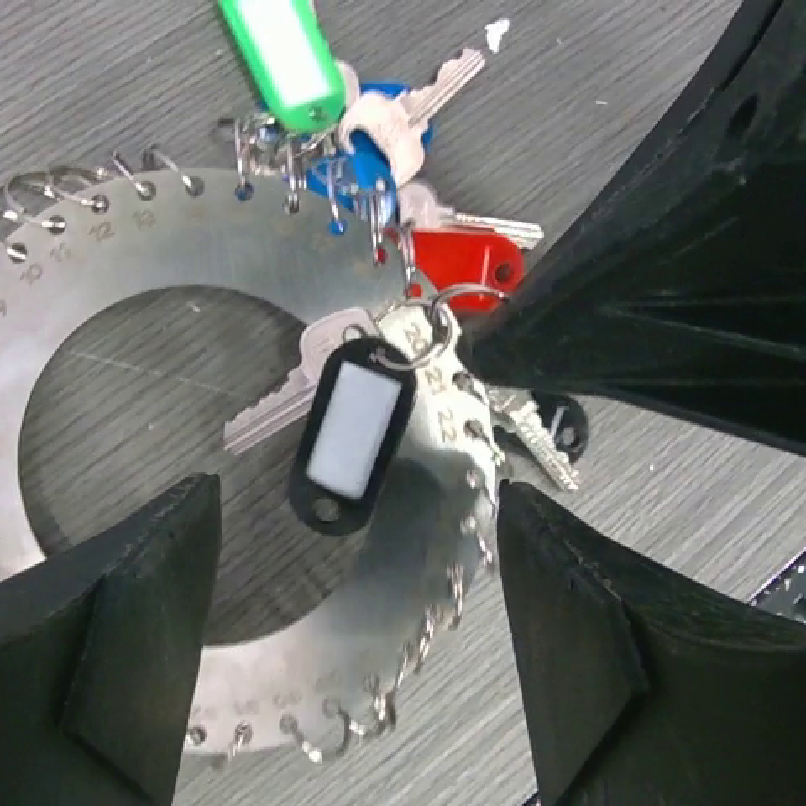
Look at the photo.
(1) If this image were shown on a transparent display and viewed from its back, is the red-headed key located at (460,252) to the right or left of the green tag located at (282,46)?
Solution: left
(2) Would turning the camera left reduce the error in centring the green tag located at (282,46)?
Solution: yes
(3) If someone pokes the left side of the red-headed key located at (460,252) from the camera's perspective, does it slide farther or closer with respect to the plain silver key located at (282,407)?
Solution: farther
